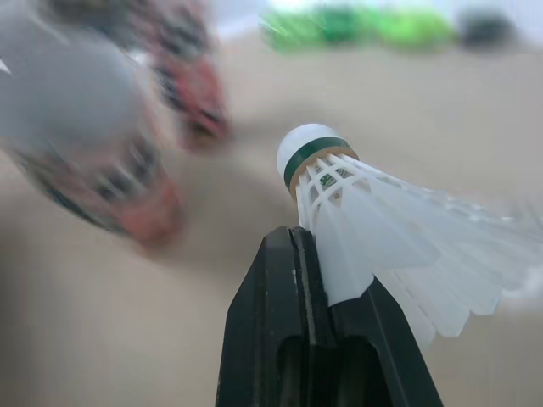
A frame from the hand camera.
The estimated depth of the spot at 242,318 from the camera is 61mm.
The spot at 183,108 appears at a camera distance of 326mm.
Of the spot at 48,165 and the spot at 188,27, the one in front from the camera's view is the spot at 48,165.
